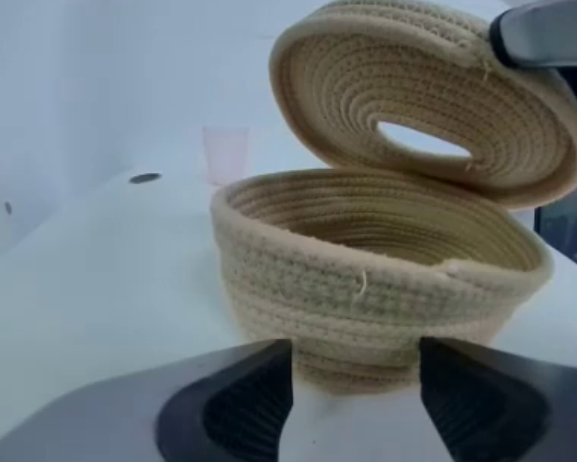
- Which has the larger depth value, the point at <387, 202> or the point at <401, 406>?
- the point at <387, 202>
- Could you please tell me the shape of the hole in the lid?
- The hole in the lid is an elongated oval.
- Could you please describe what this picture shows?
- A beige woven rope basket sits on a white surface with its matching lid held up above it by a gripper, while a pale pink cup stands in the background.
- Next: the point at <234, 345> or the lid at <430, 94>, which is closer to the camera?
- the lid at <430, 94>
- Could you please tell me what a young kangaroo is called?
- A joey
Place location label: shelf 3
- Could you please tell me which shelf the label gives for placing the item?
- Shelf 3
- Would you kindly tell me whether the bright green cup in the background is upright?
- The cup in the background is upright, but it is pale pink rather than bright green.
